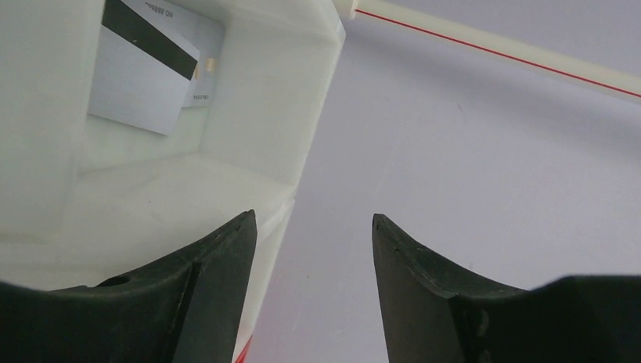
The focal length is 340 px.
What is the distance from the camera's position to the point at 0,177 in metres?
0.08

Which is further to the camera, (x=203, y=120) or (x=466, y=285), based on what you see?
(x=203, y=120)

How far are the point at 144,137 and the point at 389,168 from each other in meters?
0.28

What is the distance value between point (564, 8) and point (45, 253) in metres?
0.54

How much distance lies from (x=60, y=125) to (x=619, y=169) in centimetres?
49.7

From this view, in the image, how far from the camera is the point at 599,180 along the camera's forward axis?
0.38 m

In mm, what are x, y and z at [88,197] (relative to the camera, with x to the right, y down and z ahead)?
(-97, 7, 142)

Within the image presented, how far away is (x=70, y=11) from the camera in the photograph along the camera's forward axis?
78 millimetres

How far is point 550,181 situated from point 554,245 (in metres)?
0.07

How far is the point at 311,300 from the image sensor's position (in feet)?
1.30

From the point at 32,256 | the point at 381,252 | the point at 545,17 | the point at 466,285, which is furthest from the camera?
the point at 545,17

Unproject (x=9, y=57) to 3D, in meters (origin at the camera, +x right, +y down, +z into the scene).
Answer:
(-0.070, -0.028, 0.076)

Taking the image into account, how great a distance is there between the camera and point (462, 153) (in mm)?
400

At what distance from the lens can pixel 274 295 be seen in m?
0.40

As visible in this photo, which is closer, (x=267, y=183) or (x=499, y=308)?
(x=499, y=308)

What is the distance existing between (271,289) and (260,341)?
61 millimetres

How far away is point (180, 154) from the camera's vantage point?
0.23m

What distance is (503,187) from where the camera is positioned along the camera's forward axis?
1.280ft

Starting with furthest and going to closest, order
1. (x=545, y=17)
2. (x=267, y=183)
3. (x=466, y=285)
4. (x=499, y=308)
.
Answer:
(x=545, y=17) → (x=267, y=183) → (x=466, y=285) → (x=499, y=308)

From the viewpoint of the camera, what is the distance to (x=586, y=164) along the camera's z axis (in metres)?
0.38

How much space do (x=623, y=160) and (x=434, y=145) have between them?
209 mm

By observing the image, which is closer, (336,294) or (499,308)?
(499,308)

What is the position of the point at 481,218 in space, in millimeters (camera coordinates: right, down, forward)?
(186, 43, 388)
